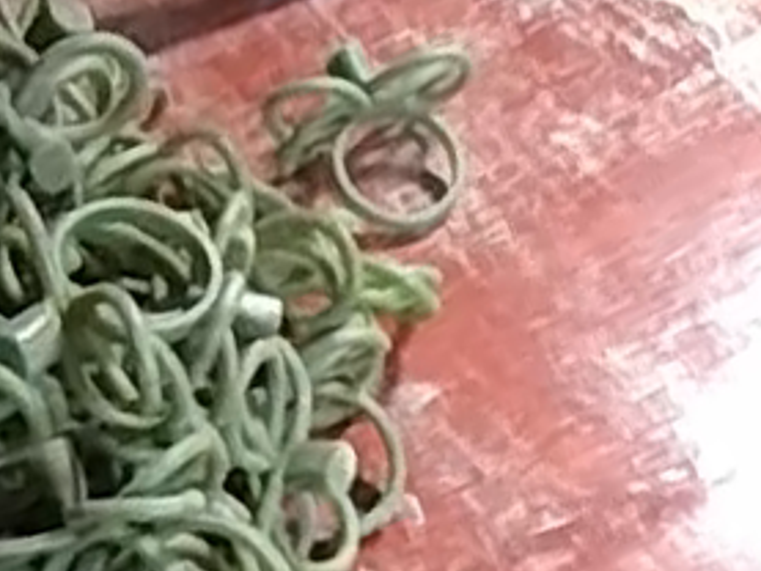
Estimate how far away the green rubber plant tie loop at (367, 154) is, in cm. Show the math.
Edges: (269, 151), (461, 151)
Actual size ≈ 3.1 cm
Apparent size = 461 - 269 = 192 px
Focal length ≈ 1650 px
Distance = focal length * actual size / apparent size = 1650 * 3.1 / 192 = 26.6 cm
